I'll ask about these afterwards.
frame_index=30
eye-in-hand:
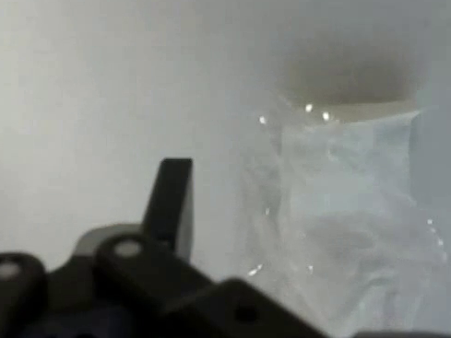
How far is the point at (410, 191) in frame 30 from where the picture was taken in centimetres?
22.0

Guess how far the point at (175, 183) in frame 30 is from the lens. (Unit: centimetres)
14.4

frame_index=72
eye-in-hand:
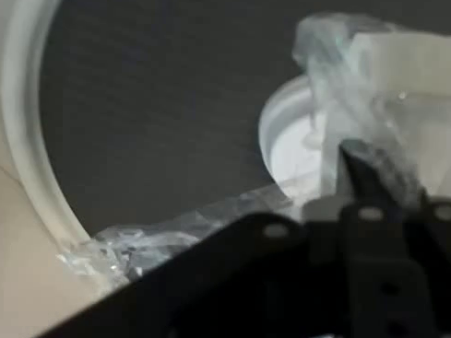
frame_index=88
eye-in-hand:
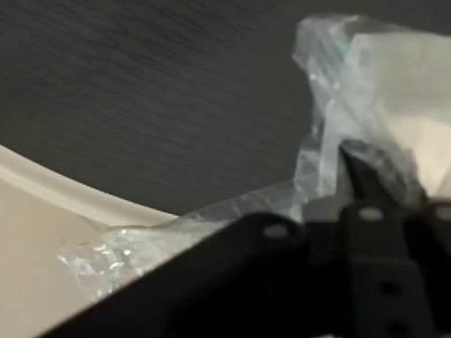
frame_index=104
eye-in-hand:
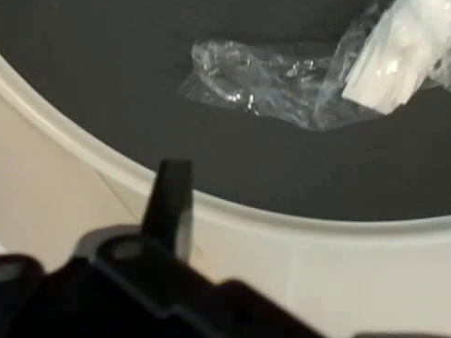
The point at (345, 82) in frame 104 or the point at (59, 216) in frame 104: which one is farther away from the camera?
point at (59, 216) in frame 104

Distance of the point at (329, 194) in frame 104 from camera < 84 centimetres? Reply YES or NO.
YES.

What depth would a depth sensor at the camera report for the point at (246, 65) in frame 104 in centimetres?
37.9

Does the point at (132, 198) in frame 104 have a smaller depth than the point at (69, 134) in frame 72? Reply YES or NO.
NO.

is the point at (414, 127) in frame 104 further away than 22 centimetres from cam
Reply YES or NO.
YES.

